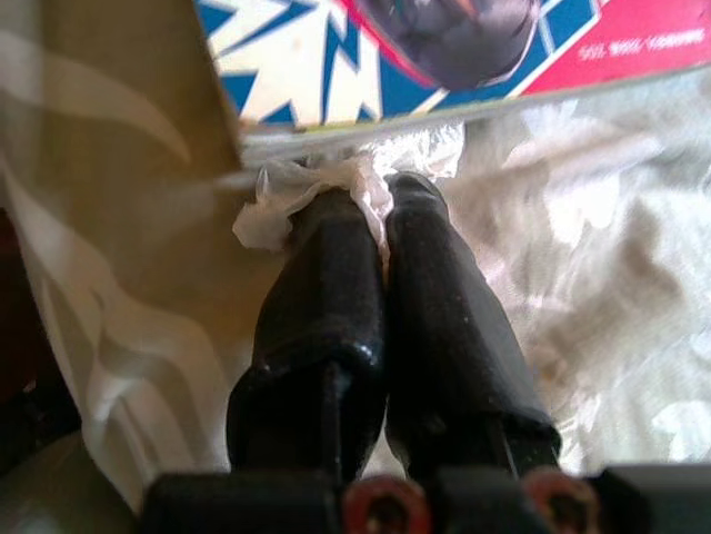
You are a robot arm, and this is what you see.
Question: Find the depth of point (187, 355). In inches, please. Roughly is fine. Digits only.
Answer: 4

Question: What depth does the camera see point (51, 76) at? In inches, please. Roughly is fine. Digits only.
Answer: 3

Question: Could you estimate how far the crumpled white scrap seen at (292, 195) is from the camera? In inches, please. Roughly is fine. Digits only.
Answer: 4

